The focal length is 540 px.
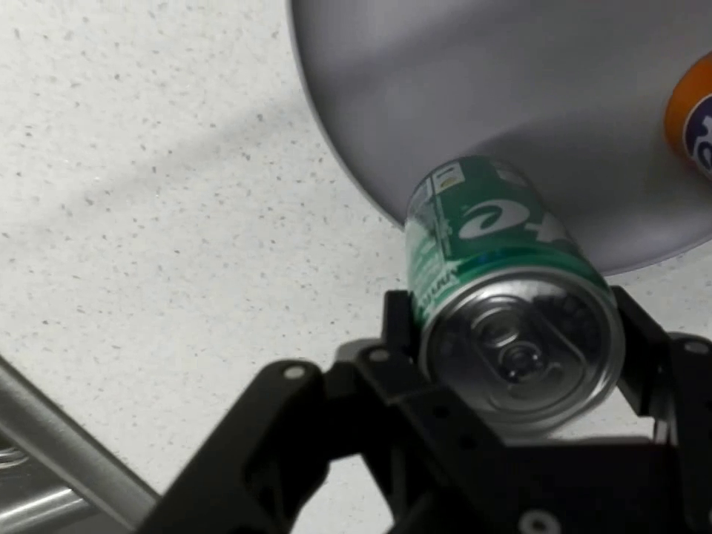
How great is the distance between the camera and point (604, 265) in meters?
0.278

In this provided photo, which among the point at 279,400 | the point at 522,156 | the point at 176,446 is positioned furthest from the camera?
the point at 176,446

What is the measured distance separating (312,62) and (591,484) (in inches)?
7.69

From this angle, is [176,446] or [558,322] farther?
[176,446]

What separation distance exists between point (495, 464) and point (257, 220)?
0.219 metres

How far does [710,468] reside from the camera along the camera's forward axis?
74mm

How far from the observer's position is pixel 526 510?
0.069 m

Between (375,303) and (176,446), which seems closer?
(375,303)

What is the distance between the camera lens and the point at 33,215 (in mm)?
279

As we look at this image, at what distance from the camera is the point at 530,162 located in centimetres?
25.7

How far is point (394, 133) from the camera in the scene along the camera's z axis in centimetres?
24.8

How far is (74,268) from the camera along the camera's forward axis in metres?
0.295

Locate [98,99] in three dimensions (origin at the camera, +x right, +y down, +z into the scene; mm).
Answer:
(-113, -74, 249)

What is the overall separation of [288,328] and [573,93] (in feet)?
0.639

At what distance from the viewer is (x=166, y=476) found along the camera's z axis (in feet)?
1.252

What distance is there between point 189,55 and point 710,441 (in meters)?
0.234

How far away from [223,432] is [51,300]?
0.248 meters

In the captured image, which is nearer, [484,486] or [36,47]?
[484,486]

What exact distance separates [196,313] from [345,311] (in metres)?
0.082

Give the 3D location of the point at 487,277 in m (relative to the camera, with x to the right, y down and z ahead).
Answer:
(0.033, 0.003, 0.134)

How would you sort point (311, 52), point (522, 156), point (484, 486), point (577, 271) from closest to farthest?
point (484, 486) → point (577, 271) → point (311, 52) → point (522, 156)

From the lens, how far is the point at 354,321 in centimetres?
31.3

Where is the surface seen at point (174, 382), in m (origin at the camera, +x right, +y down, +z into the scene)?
(-0.108, 0.069, 0.337)
